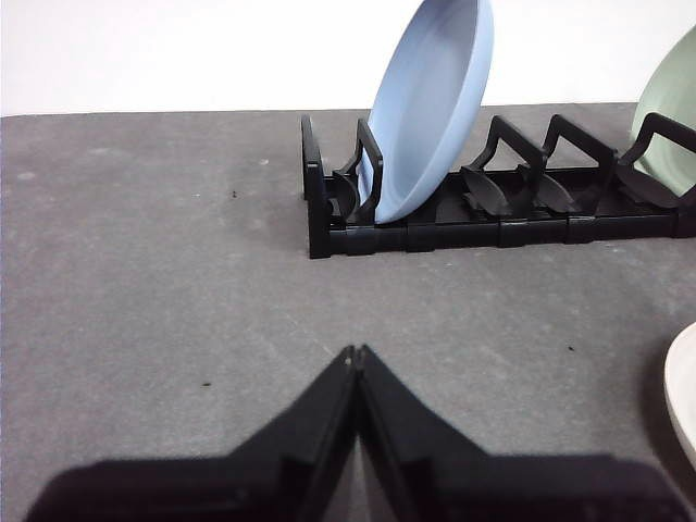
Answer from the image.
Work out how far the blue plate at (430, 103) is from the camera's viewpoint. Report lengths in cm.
It's 41.3 centimeters away.

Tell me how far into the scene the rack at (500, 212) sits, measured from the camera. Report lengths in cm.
Looks like 41.1 centimeters.

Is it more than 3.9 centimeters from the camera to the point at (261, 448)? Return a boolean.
true

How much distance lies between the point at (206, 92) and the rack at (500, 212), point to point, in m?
Around 0.467 meters.

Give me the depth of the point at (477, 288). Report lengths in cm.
Looks like 35.8 centimeters.

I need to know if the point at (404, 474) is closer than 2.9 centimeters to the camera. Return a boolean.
false

